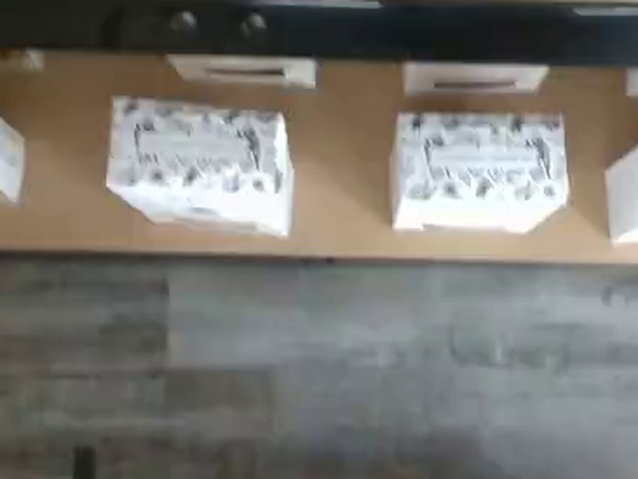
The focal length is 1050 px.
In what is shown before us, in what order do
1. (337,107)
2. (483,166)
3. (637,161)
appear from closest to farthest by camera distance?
(483,166)
(637,161)
(337,107)

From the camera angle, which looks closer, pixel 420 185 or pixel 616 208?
pixel 420 185

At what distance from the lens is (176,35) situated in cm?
33.1

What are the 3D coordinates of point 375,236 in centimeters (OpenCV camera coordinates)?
(5.1, -0.3, 95.1)

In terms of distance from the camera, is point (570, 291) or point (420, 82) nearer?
point (420, 82)

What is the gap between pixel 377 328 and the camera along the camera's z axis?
100.3 cm

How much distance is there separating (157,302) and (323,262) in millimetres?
162

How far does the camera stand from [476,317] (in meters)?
1.00

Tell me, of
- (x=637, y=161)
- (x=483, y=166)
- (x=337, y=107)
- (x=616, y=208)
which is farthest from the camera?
(x=337, y=107)

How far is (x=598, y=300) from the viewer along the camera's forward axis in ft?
3.28

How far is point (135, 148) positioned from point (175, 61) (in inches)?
6.58

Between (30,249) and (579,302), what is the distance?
0.51m

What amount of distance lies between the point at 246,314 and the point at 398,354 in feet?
0.49

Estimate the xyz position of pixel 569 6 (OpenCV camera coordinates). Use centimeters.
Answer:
(7.2, -6.7, 29.9)

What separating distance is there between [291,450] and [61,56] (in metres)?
0.42

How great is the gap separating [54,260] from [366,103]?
334mm

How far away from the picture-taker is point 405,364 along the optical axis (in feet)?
3.27

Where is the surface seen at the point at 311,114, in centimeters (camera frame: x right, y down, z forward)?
(-0.7, -11.6, 96.8)

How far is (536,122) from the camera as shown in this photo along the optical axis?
0.77 metres

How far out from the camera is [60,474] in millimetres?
998

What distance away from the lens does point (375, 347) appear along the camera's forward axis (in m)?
1.00

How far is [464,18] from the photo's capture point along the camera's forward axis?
0.32 metres

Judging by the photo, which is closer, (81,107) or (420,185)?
(420,185)
